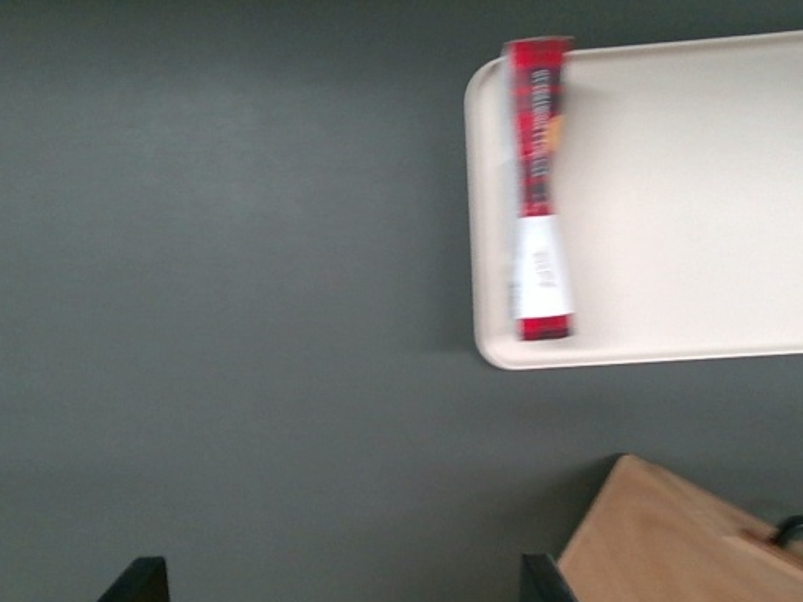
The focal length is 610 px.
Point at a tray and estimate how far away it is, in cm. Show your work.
Location: (722, 189)
Opposite edges: (668, 45), (684, 360)
Apparent size = sqrt((684 - 668)**2 + (360 - 45)**2) = 315 px
True size ~ 26.7 cm
Distance from the camera = focal length * true size / apparent size = 610 * 26.7 / 315 = 51.7 cm
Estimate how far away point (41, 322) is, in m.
0.574
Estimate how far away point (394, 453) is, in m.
0.577
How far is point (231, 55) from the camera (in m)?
0.518
